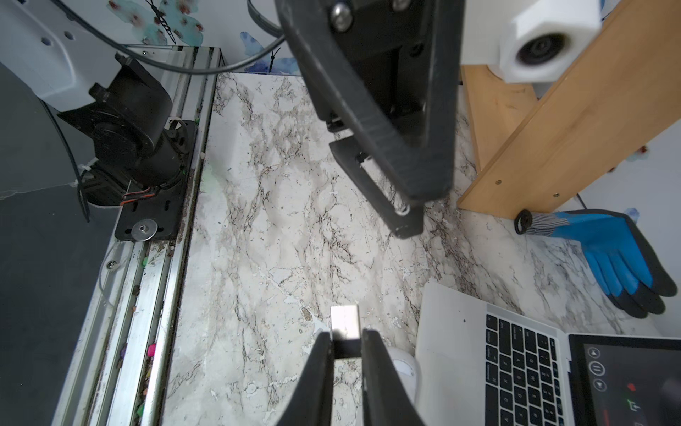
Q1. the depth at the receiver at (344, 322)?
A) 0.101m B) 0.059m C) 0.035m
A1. A

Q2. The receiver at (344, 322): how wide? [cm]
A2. 1.2cm

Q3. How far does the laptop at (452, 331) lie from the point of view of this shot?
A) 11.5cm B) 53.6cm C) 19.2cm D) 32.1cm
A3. D

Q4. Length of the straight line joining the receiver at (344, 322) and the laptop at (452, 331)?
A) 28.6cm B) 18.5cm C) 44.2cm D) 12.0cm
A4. A

